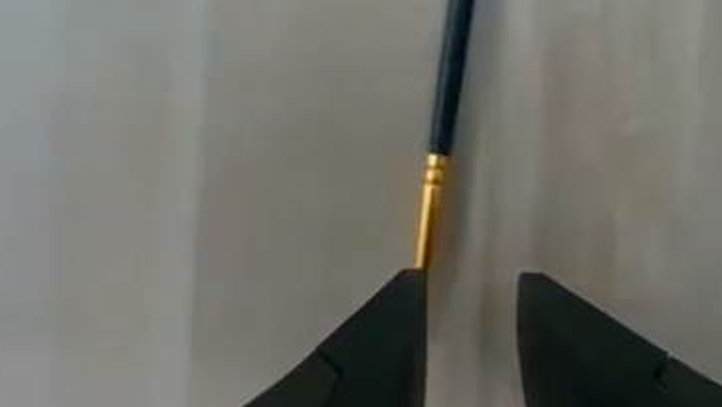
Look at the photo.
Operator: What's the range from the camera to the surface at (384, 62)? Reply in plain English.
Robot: Approximately 11.7 centimeters.
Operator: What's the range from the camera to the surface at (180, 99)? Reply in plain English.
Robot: Approximately 12.0 centimeters.
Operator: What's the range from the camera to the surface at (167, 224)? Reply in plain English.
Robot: Approximately 12.1 centimeters.
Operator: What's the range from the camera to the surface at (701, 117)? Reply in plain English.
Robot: Approximately 11.3 centimeters.
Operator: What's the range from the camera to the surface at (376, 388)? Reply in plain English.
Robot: Approximately 6.7 centimeters.
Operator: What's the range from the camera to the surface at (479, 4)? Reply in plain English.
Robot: Approximately 11.5 centimeters.
